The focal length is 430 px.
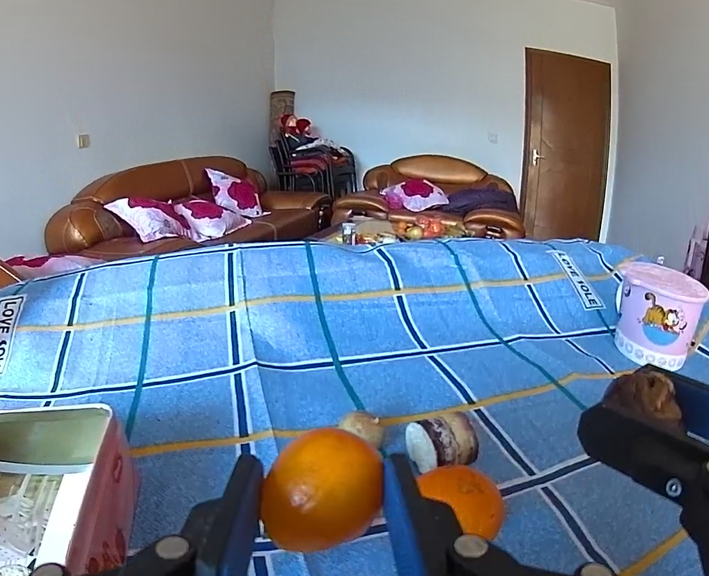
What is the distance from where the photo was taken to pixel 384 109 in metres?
4.059

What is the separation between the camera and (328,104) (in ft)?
13.757

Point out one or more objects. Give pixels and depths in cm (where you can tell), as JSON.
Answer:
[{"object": "pink lidded cartoon tub", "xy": [656, 315], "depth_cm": 32.7}, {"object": "purple-and-white fruit", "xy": [442, 441], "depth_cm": 20.4}, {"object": "orange", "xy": [322, 490], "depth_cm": 10.1}, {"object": "small tan fruit", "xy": [362, 427]}]

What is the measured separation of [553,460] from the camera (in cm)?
22.3

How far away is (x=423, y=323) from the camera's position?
38.7cm

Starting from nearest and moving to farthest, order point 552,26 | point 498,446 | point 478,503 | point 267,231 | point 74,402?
point 478,503
point 498,446
point 74,402
point 267,231
point 552,26

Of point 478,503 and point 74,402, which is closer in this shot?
point 478,503

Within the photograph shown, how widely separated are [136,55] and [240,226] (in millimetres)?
1574

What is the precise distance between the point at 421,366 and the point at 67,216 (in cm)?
239.6

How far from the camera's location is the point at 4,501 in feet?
0.522

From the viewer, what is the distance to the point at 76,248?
194.6 cm

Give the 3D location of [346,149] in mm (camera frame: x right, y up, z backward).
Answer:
(-64, 1435, -4238)

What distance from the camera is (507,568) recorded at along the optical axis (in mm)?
64

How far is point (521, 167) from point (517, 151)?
164 mm

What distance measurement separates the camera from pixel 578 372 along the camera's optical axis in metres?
0.315

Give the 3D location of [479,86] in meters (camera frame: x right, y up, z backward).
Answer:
(1.247, 2.037, -3.776)

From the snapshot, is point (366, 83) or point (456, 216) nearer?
point (456, 216)

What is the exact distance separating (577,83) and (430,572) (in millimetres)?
4625
